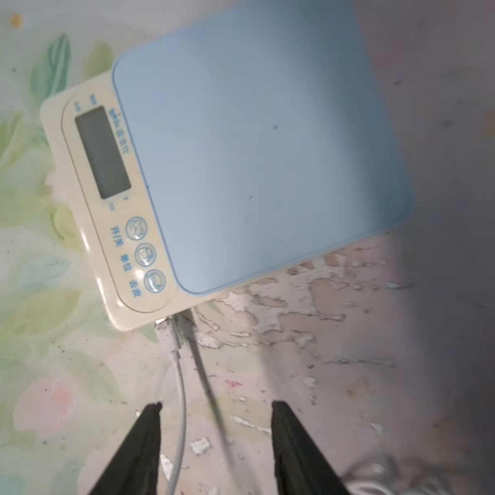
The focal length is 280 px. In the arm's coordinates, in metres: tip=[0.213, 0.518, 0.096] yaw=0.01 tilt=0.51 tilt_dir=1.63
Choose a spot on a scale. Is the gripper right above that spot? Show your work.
Scale: pixel (225, 148)
Where the gripper would land: (214, 350)
Offset right in the image ≈ 0.006 m
Offset up in the image ≈ 0.107 m
Image right, in the arm's axes = (cos(yaw), sin(yaw)) = (cos(0.01), sin(0.01)) = (1.000, 0.010)
Image up, in the arm's axes = (-sin(yaw), cos(yaw)) = (-0.010, 1.000)
Move = offset right × image right + offset up × image up = 0.006 × (1.000, 0.010) + 0.107 × (-0.010, 1.000) = (0.005, 0.107) m
Goal = tip + move = (0.213, 0.518) + (0.005, 0.107) = (0.218, 0.625) m
Length of the move = √(0.005² + 0.107²) = 0.107 m
Lined up (within 0.02 m)? 0.107 ≥ 0.02, so no
